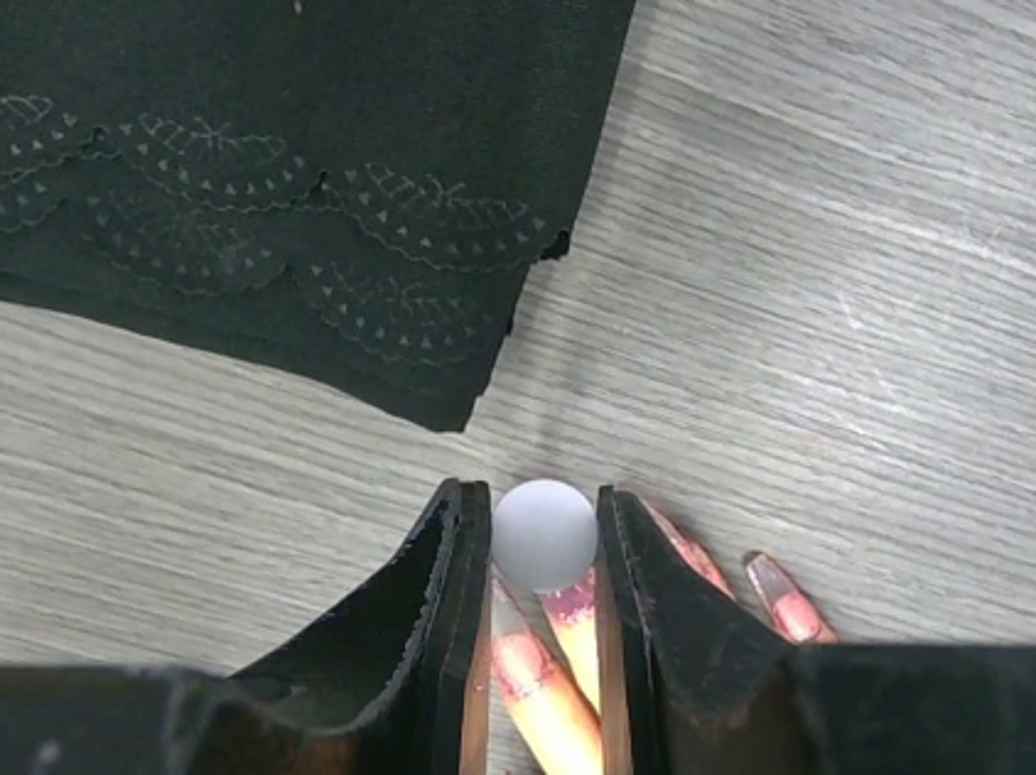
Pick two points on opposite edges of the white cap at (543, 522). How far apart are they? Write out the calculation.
Actual span ≈ 1.8 cm
Endpoints: (543, 479), (543, 592)
Apparent span = 592 - 479 = 113 px
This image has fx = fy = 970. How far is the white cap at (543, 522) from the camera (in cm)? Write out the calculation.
Depth = focal length · actual span / apparent span = 970 · 1.8 / 113 = 15.5 cm
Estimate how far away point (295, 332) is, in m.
0.162
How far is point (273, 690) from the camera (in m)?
0.070
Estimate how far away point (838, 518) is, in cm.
19.4
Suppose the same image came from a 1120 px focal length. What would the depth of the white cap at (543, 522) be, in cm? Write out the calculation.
Depth = focal length · actual span / apparent span = 1120 · 1.8 / 113 = 17.8 cm
